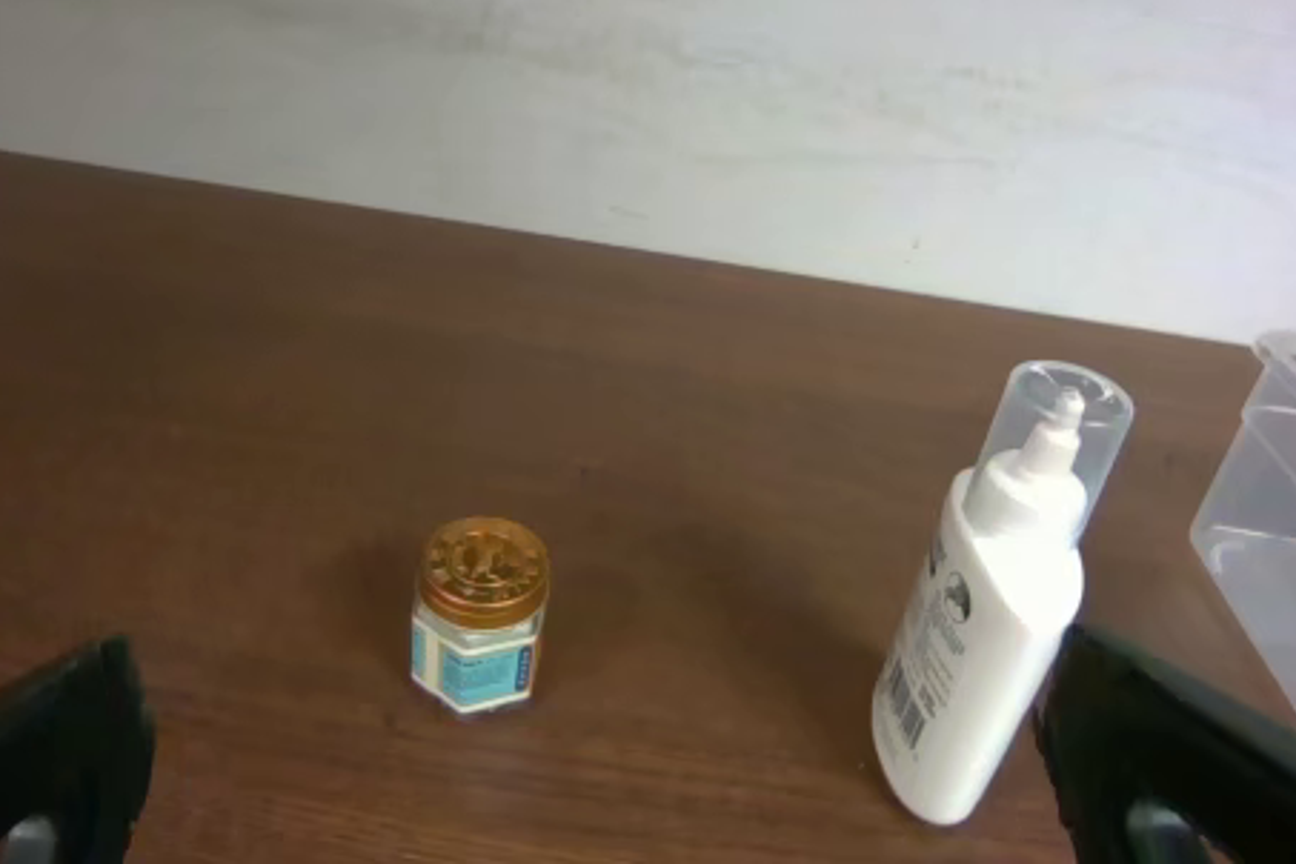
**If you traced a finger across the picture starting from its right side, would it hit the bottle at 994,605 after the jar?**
No

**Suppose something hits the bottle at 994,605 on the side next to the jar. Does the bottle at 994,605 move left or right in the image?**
Right

